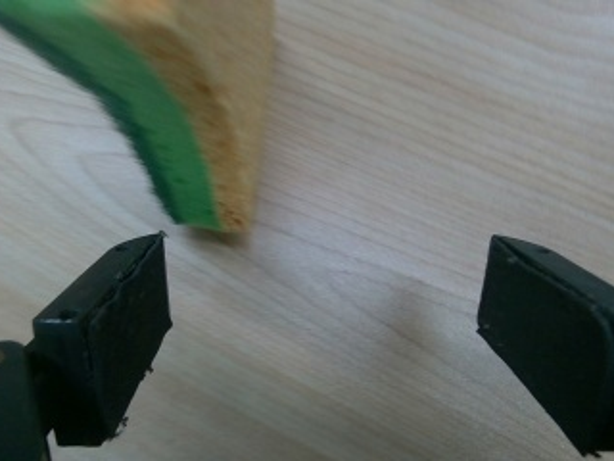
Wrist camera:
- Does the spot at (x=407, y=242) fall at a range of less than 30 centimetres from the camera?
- Yes.
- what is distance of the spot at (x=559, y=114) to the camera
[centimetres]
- About 14.9 centimetres from the camera.
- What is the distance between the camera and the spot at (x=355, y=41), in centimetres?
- 15.3 centimetres or so.
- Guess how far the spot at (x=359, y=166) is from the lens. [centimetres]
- Close to 14.1 centimetres.
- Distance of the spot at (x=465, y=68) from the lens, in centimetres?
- The camera is 15.2 centimetres from the spot at (x=465, y=68).
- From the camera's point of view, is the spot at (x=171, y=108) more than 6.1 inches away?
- No.
